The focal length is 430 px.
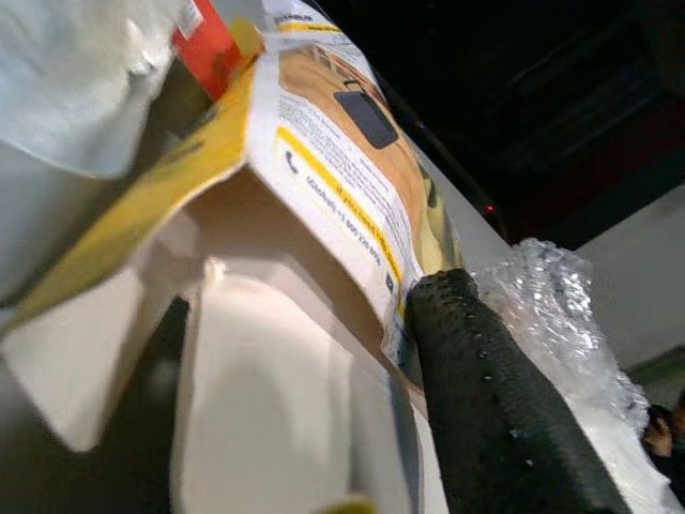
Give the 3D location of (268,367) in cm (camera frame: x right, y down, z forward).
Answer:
(-1.3, 2.0, 7.4)

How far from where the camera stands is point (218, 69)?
0.143m

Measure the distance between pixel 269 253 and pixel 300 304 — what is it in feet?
0.040

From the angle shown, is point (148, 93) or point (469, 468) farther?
point (148, 93)

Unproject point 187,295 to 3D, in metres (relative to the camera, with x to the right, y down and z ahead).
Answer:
(-0.025, 0.007, 0.071)

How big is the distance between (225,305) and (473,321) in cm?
4.4

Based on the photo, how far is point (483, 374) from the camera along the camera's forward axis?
0.067 metres

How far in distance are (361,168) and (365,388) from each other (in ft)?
0.161

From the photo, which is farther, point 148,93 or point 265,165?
point 148,93

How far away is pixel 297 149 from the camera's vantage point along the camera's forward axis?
0.085 metres

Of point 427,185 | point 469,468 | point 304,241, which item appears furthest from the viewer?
point 427,185

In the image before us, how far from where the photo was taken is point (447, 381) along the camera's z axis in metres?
0.072

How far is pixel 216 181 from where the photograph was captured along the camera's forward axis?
0.222 feet

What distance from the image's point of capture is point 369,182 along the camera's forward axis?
10.2 centimetres

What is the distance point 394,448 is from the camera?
89mm

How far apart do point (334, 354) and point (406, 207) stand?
0.163 ft

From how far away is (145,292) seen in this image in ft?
0.219

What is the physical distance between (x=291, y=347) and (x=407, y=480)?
39mm

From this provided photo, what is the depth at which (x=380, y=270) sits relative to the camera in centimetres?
9.4

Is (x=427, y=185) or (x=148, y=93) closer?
(x=148, y=93)

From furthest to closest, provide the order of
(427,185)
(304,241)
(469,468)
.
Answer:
1. (427,185)
2. (304,241)
3. (469,468)

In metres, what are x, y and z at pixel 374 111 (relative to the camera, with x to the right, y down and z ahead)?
(0.009, -0.041, 0.127)

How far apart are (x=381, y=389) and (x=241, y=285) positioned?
0.123ft
